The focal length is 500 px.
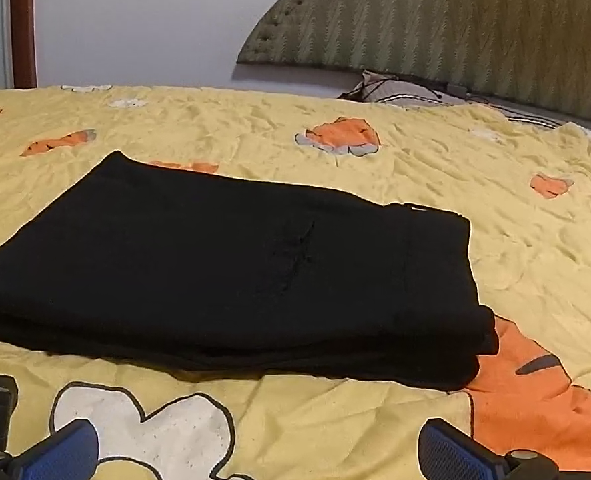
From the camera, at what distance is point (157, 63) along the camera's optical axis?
150.9 cm

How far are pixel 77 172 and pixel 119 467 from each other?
0.34 meters

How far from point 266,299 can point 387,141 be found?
445 millimetres

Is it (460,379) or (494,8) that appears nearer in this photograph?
(460,379)

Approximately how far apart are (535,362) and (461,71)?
136.6cm

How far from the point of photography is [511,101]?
144.2 centimetres

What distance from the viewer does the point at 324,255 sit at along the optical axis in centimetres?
28.0

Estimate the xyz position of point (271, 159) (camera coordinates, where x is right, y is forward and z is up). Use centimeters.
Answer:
(-2.4, 50.7, 8.3)

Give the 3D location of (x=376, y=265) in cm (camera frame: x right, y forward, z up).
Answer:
(4.4, 27.2, -1.3)

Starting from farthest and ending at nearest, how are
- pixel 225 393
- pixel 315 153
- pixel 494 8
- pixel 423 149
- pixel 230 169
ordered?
pixel 494 8 → pixel 423 149 → pixel 315 153 → pixel 230 169 → pixel 225 393

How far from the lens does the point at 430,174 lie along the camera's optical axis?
511 millimetres

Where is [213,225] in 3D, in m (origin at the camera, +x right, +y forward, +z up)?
(-0.050, 0.306, 0.009)

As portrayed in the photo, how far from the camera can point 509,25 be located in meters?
1.34

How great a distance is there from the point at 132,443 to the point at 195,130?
0.47 meters

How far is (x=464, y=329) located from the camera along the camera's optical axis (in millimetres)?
218

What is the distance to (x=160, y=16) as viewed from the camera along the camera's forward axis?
1445 millimetres

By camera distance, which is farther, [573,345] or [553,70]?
[553,70]

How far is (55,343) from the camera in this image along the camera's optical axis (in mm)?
215

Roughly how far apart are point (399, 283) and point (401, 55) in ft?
4.35

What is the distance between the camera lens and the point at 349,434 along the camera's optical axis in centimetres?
18.9

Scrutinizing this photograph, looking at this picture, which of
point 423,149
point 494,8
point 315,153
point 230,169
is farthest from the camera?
point 494,8

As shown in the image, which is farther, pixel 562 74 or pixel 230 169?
pixel 562 74

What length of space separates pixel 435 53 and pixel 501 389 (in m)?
1.38
